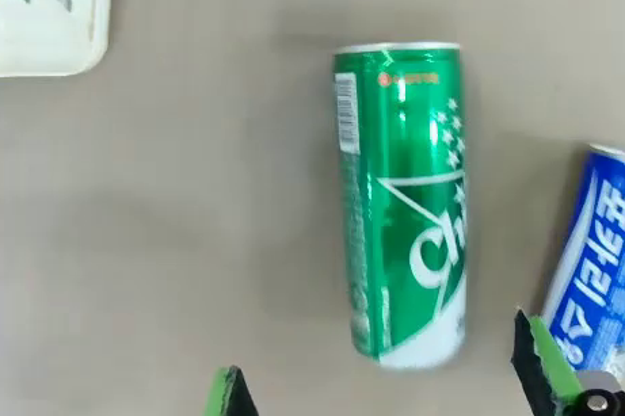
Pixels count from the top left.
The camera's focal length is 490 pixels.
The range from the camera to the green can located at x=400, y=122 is 17.3 cm.
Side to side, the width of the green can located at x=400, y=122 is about 4.7 cm.
